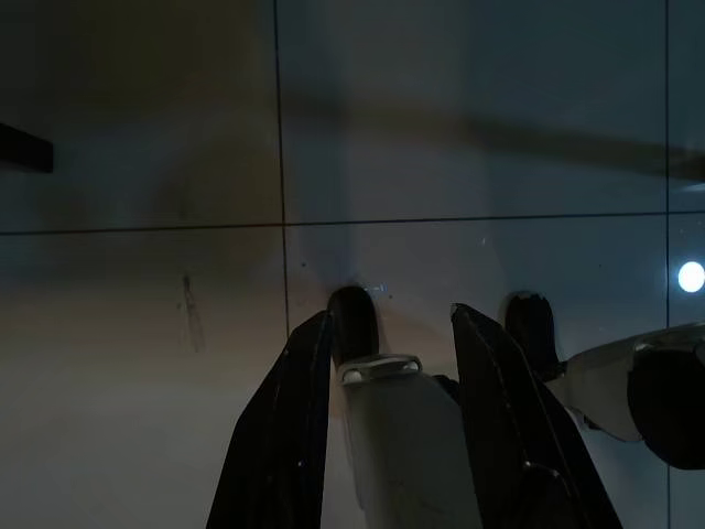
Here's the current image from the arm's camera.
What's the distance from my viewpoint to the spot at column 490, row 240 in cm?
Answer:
~67.4cm
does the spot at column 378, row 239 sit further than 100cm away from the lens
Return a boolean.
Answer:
false
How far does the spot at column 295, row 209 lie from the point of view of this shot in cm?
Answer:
~64.8cm
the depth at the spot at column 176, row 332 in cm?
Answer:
~64.0cm
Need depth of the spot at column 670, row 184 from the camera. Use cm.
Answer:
~71.9cm
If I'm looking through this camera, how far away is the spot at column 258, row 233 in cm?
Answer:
~64.6cm
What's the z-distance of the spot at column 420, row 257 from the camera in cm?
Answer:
~66.4cm
